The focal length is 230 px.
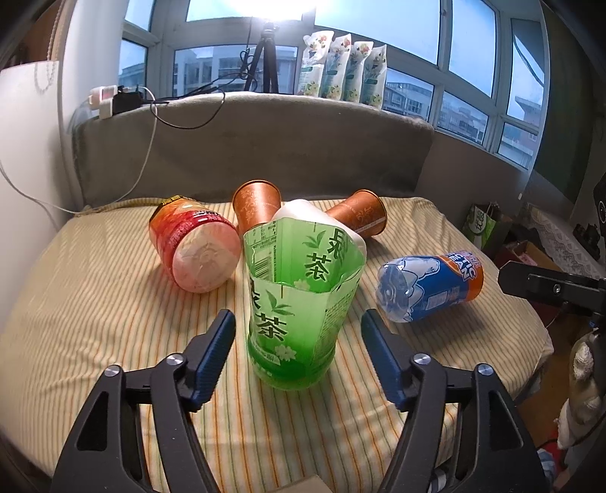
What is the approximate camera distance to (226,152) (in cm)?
39.3

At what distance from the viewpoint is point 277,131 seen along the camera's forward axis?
1.295 ft

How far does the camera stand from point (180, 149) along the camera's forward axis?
364 millimetres

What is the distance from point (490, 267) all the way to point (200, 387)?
0.446 meters

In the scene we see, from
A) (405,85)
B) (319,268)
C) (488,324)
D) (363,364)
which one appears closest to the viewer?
(319,268)

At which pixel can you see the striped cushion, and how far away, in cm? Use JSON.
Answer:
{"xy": [114, 303], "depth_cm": 19.6}

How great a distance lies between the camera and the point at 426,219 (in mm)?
411

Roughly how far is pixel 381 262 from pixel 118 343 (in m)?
0.326

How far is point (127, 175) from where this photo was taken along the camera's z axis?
361 mm

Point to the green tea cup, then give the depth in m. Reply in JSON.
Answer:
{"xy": [299, 303], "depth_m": 0.095}

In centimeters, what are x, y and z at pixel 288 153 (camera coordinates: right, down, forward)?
(-2.0, -19.1, 42.4)

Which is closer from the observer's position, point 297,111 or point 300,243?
point 300,243

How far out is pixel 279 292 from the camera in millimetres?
94

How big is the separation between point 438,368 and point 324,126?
44.4cm

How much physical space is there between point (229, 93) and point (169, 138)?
140mm

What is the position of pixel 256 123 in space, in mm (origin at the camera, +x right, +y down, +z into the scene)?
(-78, -235, 376)

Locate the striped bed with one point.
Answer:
(95,296)

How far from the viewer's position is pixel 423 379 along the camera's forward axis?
6.2cm

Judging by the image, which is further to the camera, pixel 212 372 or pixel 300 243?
pixel 300 243

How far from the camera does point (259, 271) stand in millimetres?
126
